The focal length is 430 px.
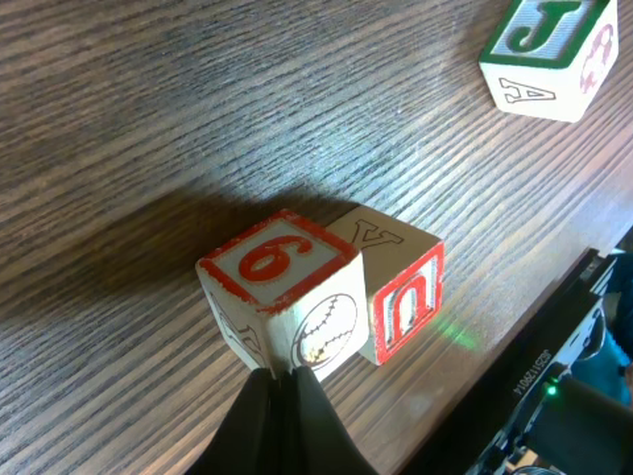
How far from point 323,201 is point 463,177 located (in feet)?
0.259

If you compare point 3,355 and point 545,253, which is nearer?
point 3,355

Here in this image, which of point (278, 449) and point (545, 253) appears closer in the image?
point (278, 449)

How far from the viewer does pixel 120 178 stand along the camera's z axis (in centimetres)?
8.2

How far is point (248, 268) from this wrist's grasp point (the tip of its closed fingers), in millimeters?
28

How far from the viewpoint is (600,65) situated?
151mm

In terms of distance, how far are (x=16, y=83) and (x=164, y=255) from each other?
4.4 centimetres

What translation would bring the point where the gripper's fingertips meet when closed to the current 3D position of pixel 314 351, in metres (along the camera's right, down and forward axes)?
(0.007, -0.008, 0.002)

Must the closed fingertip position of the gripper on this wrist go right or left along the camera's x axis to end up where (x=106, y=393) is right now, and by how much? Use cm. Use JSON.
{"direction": "left", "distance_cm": 4.2}

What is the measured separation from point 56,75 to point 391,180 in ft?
0.336

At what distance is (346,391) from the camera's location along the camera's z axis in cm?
18.1

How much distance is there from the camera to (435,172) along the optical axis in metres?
0.161

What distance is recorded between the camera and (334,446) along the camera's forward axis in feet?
0.200

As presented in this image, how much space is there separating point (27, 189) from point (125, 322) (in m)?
0.037

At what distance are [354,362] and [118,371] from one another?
0.101 meters

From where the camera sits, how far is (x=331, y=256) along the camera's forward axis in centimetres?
9.5

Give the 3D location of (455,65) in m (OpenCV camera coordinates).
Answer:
(0.046, -0.057, 0.145)

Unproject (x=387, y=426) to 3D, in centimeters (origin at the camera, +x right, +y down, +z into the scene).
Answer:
(3.7, 10.0, 22.8)

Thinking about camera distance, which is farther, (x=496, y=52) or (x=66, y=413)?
(x=496, y=52)

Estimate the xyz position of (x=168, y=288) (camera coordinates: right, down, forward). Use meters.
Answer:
(-0.035, 0.012, 0.099)

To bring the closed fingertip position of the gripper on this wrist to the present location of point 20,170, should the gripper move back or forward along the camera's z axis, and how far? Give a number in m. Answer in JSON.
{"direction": "back", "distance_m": 0.025}

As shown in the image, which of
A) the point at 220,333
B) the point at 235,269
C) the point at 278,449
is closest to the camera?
the point at 278,449

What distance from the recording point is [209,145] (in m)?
0.093

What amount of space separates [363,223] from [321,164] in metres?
0.022

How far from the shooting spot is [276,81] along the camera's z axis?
0.324 ft

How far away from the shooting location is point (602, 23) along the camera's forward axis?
13.8 centimetres

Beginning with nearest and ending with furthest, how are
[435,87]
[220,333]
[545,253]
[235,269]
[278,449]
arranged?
[278,449], [235,269], [220,333], [435,87], [545,253]
